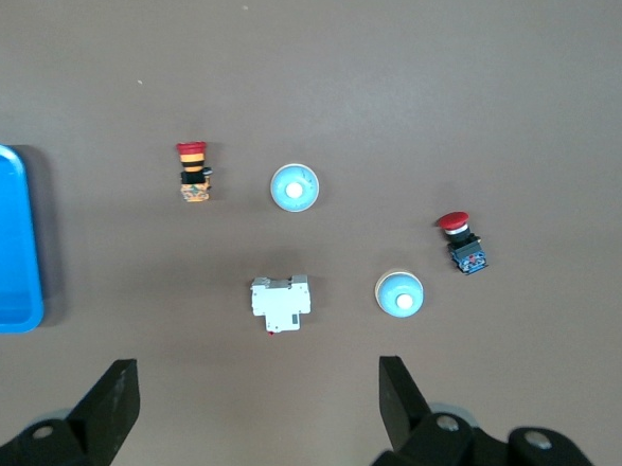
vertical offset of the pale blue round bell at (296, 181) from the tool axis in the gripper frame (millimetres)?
up: 61
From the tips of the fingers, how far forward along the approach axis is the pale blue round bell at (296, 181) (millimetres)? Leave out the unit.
358
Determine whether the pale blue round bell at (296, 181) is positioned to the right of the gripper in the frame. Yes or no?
yes
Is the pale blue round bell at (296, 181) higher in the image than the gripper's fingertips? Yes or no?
yes
